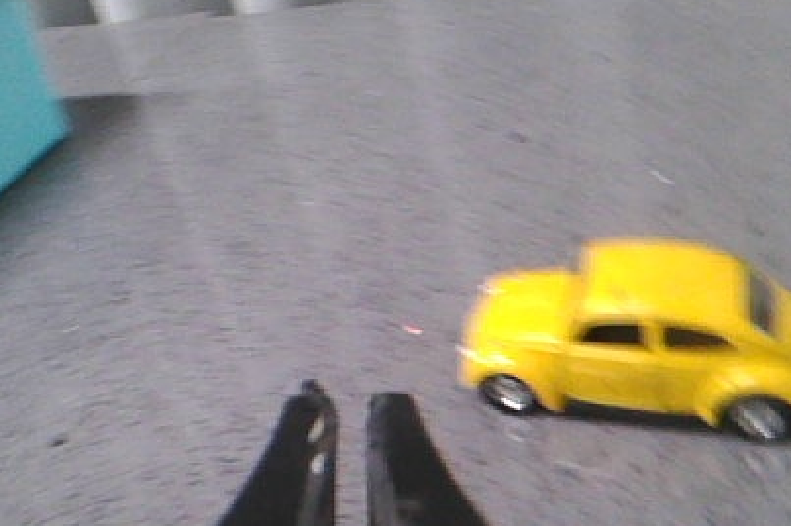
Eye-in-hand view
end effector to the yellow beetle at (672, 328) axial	0.13 meters
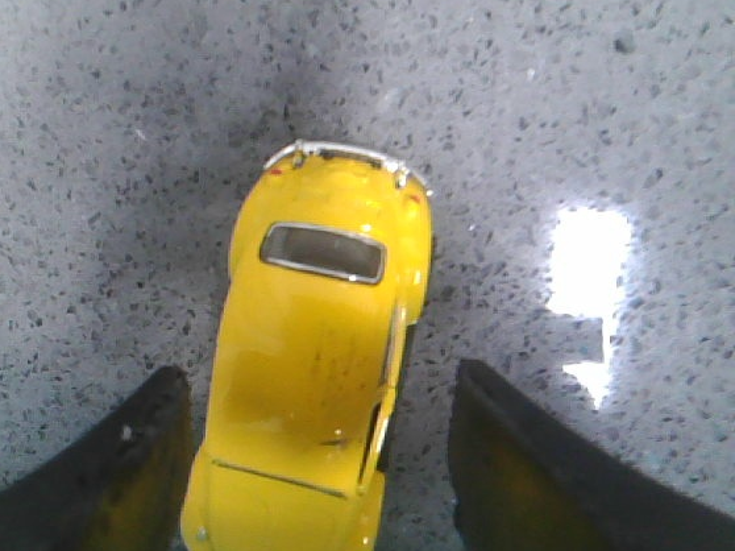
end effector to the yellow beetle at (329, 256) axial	0.03 meters
